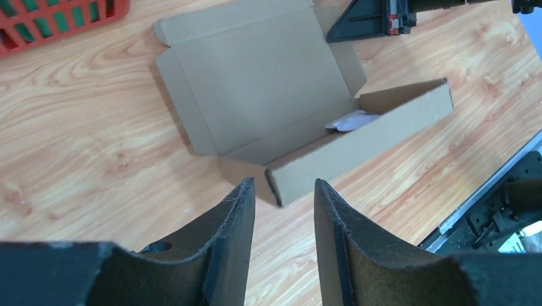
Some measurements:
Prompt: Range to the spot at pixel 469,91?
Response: roughly 49.1 centimetres

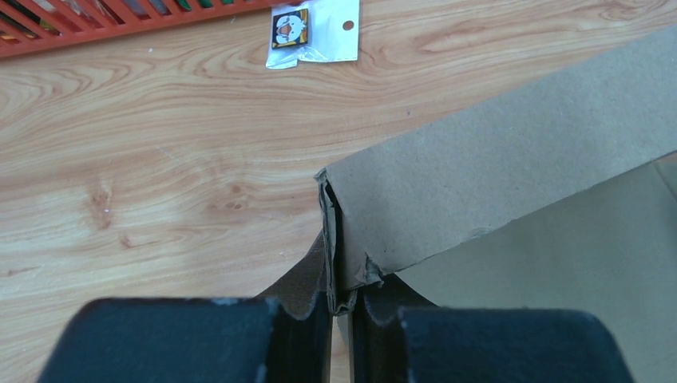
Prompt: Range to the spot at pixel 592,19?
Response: roughly 23.5 centimetres

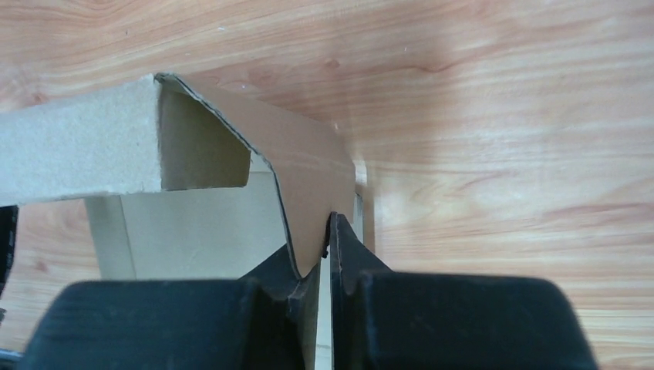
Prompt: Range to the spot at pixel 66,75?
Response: roughly 27.5 centimetres

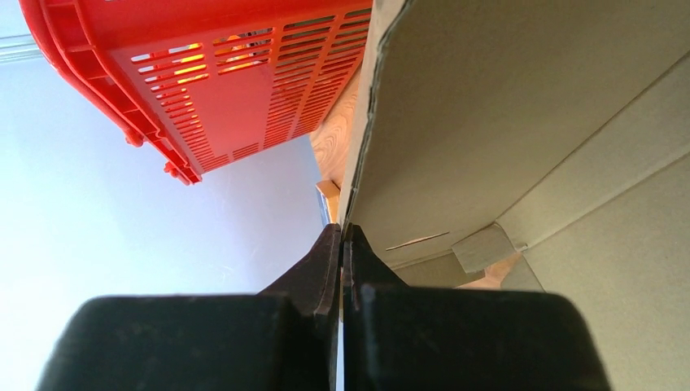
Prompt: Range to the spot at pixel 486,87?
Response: roughly 11.4 centimetres

